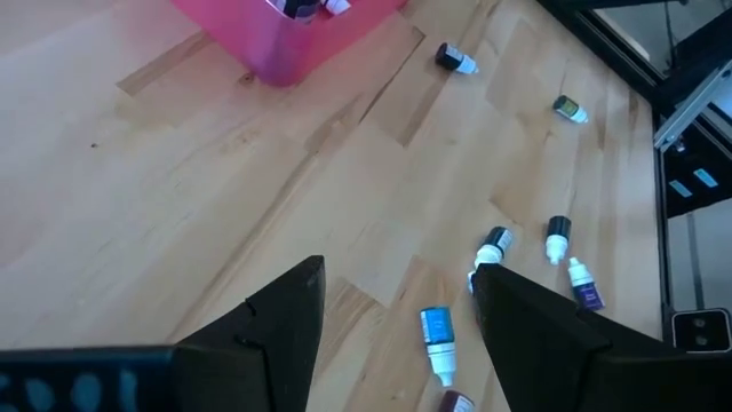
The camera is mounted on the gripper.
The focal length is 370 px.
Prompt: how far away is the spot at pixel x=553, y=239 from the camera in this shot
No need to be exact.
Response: I'd say 34 cm.

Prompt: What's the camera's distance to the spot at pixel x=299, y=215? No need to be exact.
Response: Its depth is about 24 cm.

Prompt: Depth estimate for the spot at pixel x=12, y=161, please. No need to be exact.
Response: Depth: 18 cm.

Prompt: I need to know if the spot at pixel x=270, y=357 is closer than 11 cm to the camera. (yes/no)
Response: yes

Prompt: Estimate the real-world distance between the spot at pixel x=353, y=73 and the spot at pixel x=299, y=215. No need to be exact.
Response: Around 15 cm, point to point.

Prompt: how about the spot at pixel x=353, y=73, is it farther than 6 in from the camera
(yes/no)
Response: yes

